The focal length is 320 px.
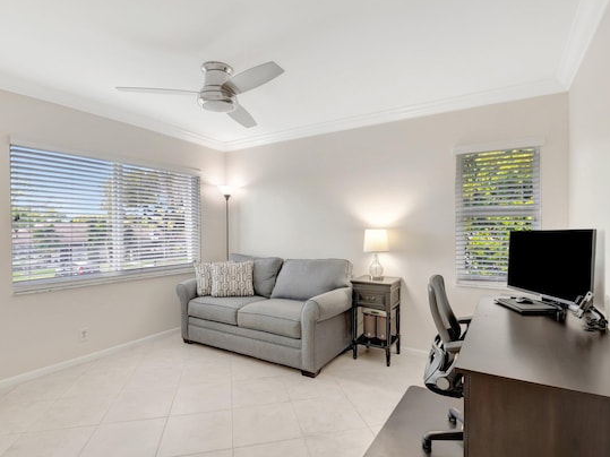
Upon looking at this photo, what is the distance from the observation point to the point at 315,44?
2.24m

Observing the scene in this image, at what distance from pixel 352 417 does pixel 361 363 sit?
959 mm

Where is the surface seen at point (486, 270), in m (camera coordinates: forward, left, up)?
(3.09, -1.73, -0.40)

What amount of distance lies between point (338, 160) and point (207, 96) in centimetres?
189

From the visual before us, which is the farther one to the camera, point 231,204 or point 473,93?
point 231,204

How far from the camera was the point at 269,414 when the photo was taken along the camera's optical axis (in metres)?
2.32

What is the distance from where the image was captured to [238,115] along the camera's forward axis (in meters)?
2.73

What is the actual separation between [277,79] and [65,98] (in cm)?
206

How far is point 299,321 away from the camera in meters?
2.95

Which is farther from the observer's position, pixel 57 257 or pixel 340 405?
pixel 57 257

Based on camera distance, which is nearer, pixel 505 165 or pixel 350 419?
pixel 350 419

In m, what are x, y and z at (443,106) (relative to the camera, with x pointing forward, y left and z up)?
(3.24, -1.39, 1.22)

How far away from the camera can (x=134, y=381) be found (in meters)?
2.84

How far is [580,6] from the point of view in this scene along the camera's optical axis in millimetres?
1864

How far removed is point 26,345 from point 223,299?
5.71ft

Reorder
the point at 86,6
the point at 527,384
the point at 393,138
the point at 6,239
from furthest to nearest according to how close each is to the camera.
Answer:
the point at 393,138 → the point at 6,239 → the point at 86,6 → the point at 527,384

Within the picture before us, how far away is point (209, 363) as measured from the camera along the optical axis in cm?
321

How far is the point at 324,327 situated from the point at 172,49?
2.56 m

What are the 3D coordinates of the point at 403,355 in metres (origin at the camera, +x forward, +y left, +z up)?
(3.38, -1.03, -1.33)

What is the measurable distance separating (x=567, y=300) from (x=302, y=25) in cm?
224

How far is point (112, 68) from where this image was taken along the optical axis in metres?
2.58

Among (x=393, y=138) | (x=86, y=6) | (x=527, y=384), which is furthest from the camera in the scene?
(x=393, y=138)

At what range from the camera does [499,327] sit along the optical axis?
1.65 metres
